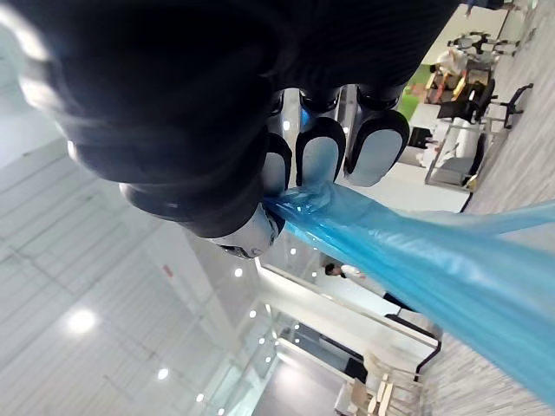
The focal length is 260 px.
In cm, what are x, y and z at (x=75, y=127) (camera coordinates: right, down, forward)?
(-3.9, -1.8, 5.2)

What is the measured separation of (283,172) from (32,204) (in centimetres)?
272.1

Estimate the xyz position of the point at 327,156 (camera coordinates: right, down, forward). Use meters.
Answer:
(0.025, -0.027, 0.117)

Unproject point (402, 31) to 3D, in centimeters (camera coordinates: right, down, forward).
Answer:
(3.1, -4.5, 6.3)

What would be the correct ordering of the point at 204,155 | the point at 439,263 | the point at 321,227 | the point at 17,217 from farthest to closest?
the point at 17,217, the point at 321,227, the point at 439,263, the point at 204,155

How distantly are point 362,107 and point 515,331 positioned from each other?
3.33 inches

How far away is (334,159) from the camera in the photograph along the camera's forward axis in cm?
11.9

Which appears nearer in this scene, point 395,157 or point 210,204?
point 210,204

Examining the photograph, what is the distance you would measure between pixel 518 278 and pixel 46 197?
2808 mm

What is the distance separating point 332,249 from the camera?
103 millimetres

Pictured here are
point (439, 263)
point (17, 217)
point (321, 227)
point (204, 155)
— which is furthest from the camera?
point (17, 217)

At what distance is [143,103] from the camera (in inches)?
1.78

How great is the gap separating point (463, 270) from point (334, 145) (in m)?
0.067

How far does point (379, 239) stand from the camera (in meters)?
0.088

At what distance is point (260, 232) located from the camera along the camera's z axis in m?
0.112

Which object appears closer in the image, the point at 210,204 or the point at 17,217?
the point at 210,204

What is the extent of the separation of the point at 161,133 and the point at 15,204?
8.944 feet

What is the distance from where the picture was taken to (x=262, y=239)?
4.64 inches

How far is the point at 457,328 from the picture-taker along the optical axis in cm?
7.3

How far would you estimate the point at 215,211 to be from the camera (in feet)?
0.257

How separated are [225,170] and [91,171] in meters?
0.031

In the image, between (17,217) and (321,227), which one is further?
(17,217)

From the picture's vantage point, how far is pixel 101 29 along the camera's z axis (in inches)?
1.41
